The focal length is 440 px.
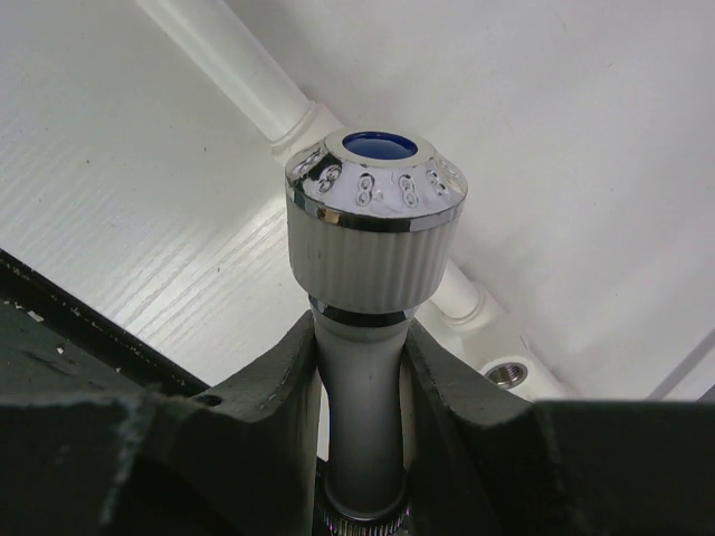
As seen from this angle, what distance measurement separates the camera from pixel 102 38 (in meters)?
0.18

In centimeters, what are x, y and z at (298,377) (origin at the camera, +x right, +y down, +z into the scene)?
(-1.3, 2.2, 8.8)

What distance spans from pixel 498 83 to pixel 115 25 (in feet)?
0.63

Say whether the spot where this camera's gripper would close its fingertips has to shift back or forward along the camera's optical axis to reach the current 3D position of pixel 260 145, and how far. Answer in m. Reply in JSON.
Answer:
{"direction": "forward", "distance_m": 0.065}

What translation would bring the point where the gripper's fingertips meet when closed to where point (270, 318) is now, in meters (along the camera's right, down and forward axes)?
(-0.051, 0.011, 0.102)

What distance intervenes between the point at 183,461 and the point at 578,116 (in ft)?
1.00

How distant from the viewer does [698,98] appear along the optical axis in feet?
1.01

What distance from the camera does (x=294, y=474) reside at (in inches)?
3.05

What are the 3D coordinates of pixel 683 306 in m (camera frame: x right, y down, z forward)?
(0.298, 0.033, 0.401)

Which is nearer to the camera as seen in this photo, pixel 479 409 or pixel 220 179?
pixel 479 409

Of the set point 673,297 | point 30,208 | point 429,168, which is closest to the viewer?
point 429,168

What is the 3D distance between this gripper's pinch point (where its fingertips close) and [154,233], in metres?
0.12

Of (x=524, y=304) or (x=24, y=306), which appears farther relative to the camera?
(x=524, y=304)

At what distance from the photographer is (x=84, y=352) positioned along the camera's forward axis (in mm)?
220

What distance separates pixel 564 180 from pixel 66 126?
28.2 centimetres

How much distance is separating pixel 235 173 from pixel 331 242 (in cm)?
14.5

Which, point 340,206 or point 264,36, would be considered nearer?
point 340,206

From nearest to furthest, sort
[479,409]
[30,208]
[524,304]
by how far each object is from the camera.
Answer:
[479,409] < [30,208] < [524,304]

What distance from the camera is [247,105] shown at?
202 mm

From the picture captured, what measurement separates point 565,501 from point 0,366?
259 mm

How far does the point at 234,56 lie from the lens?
0.19 meters

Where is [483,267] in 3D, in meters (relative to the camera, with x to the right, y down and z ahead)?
(0.081, -0.002, 0.293)

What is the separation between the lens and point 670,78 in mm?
292

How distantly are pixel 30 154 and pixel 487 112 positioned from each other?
0.746 ft

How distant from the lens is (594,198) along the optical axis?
1.006 feet

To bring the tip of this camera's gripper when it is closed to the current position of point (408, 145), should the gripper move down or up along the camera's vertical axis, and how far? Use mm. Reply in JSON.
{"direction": "up", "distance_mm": 46}

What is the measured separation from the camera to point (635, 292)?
36.5 cm
